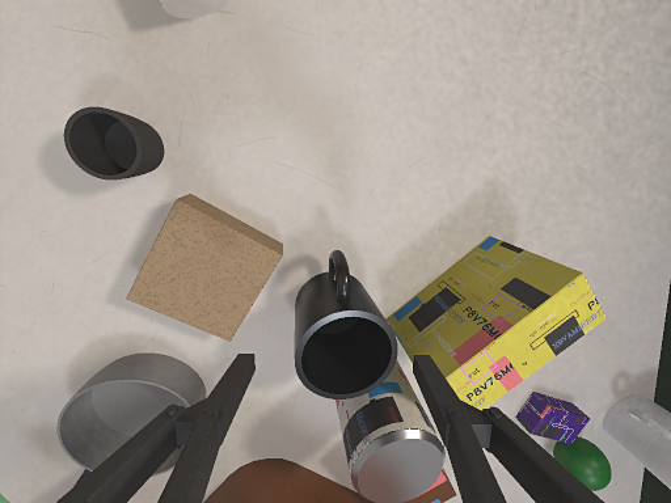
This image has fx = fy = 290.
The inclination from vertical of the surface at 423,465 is 90 deg.
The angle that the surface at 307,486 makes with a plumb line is 0 deg.
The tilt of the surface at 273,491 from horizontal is 90 deg.
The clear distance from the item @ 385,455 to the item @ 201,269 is 10.9 cm.
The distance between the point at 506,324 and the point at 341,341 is 14.3 cm.
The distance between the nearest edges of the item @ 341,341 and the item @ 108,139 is 14.3 cm.
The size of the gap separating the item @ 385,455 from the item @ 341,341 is 1.4 cm.
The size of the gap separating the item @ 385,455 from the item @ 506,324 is 1.8 cm.
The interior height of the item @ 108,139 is 3.5 cm.
